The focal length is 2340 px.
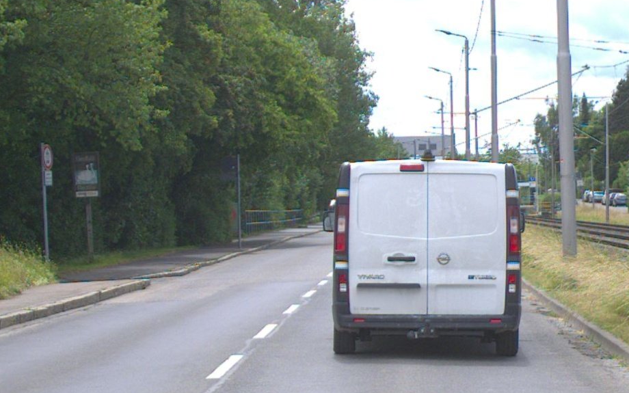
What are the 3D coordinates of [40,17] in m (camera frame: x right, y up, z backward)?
(-5.95, 3.87, -51.54)

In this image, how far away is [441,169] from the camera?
22.0 meters

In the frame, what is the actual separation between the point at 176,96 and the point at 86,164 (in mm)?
3351

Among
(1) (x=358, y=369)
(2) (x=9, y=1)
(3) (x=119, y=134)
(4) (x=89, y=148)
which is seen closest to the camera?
(1) (x=358, y=369)

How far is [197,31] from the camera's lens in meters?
67.0

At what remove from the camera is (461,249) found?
21.9 m

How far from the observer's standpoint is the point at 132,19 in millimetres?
54355

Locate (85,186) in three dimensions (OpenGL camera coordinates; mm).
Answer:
(-6425, 285, -66478)

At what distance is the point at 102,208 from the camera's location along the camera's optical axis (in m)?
67.2

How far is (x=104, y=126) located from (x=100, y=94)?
13.0ft

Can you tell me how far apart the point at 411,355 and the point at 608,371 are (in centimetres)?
253

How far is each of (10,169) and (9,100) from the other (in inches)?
211

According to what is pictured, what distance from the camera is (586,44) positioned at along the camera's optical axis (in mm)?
37064

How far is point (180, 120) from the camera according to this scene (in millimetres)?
64582

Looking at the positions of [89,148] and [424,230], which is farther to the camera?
[89,148]

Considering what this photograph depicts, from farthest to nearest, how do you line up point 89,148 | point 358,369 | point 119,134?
1. point 119,134
2. point 89,148
3. point 358,369

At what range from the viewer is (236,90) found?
76312 millimetres

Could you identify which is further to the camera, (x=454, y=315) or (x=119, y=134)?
(x=119, y=134)

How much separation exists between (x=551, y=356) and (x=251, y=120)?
5289 centimetres

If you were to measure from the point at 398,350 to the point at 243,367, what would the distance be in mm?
2774

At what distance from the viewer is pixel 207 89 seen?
6578 centimetres

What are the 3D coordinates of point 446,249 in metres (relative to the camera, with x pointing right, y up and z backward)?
(1.23, -0.49, -21.79)

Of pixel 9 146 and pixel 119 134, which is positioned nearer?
pixel 9 146
